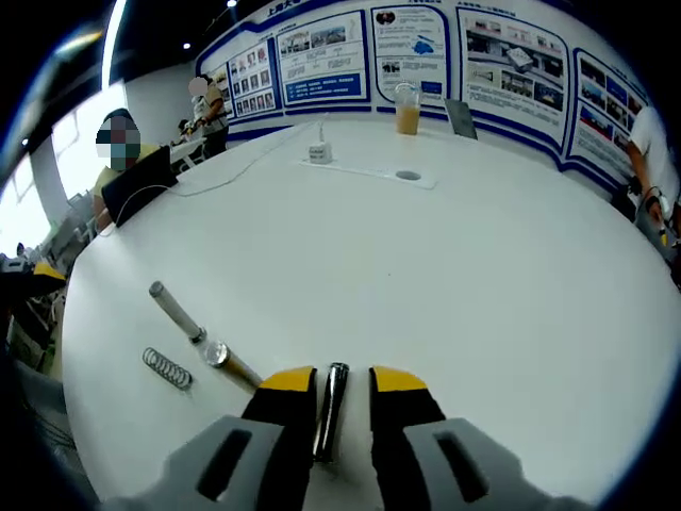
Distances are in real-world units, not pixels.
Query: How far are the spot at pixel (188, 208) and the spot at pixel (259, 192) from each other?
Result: ~14.4 centimeters.
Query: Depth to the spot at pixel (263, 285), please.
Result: ~17.9 centimeters.
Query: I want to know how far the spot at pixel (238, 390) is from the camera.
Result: ~11.4 centimeters.
